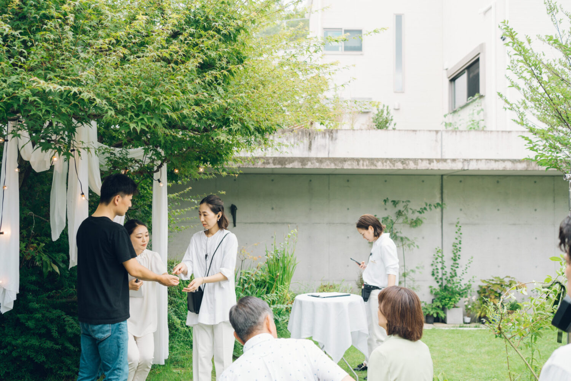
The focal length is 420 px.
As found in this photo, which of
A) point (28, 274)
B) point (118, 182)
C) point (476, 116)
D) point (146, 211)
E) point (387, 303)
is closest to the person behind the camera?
point (387, 303)

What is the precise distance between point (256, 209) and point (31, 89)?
5.02m

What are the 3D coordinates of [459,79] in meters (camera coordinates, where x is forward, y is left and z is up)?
(11.71, -4.89, 3.13)

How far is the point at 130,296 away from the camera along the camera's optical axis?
11.0 feet

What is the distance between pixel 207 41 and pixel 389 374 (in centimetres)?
274

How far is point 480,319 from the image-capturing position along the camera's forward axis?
6.93 meters

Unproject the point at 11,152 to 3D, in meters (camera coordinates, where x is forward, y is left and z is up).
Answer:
(3.40, 2.24, 0.31)

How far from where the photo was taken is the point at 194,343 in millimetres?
3445

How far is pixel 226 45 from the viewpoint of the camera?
3.61 metres

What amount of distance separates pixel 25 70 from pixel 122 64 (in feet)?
2.18

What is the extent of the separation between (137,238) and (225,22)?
196 cm

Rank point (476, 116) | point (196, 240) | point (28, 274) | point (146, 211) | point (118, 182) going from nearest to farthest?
point (118, 182) < point (196, 240) < point (28, 274) < point (146, 211) < point (476, 116)

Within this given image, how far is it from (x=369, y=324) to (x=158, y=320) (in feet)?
7.22

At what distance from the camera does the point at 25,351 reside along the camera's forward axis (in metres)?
4.09

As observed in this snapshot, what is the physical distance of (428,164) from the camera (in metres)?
6.66

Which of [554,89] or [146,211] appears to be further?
[146,211]

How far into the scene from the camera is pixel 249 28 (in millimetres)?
4262

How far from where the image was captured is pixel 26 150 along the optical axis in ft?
11.8

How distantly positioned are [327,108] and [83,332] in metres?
6.56

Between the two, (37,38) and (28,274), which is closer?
(37,38)

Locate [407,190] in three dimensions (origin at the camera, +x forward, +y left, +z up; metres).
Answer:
(7.46, -2.18, 0.00)

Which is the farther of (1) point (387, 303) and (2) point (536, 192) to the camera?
(2) point (536, 192)

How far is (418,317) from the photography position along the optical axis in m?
2.20
